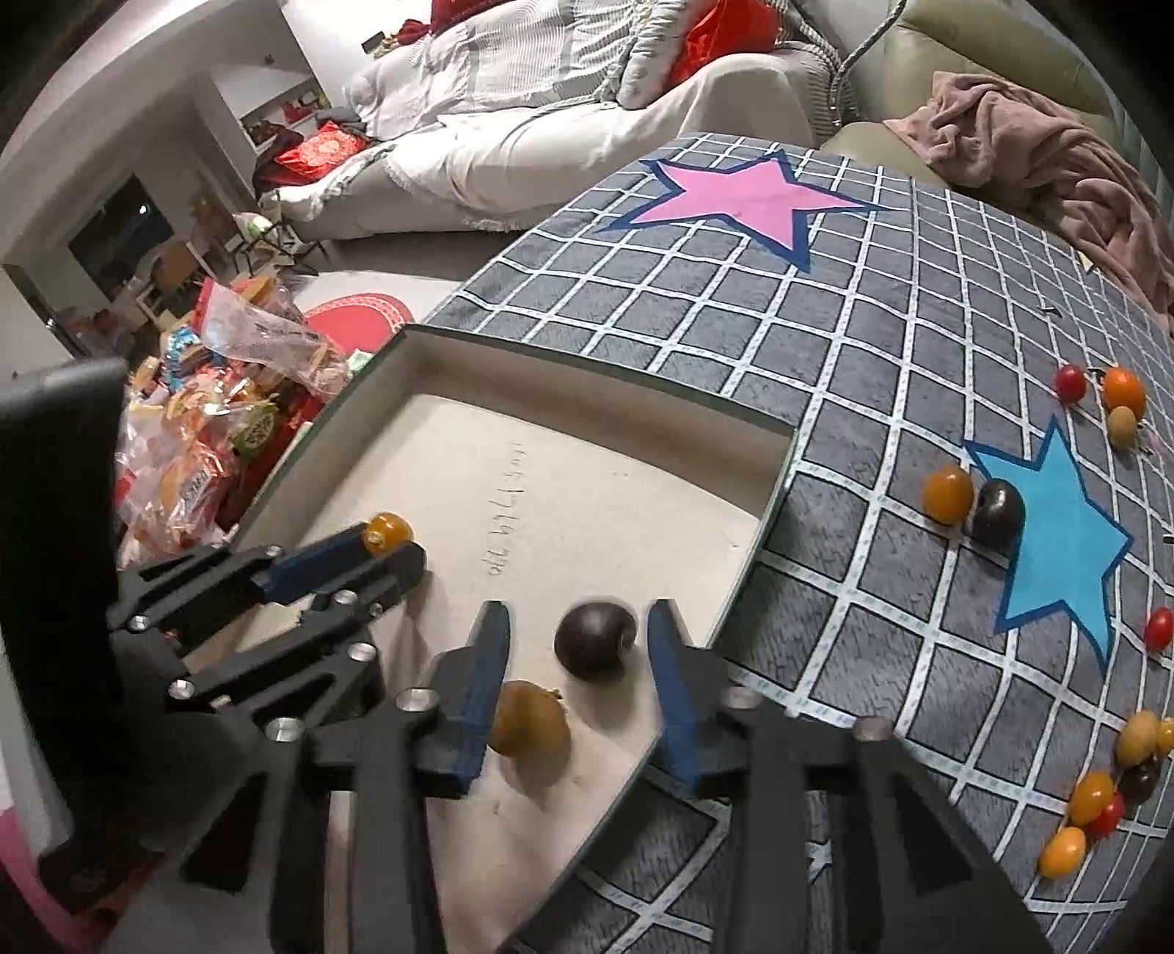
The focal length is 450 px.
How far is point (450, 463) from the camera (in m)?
0.207
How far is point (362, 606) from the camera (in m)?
0.129
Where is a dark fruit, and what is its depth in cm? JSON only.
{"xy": [596, 634], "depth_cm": 12.9}
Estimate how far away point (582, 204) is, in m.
0.316
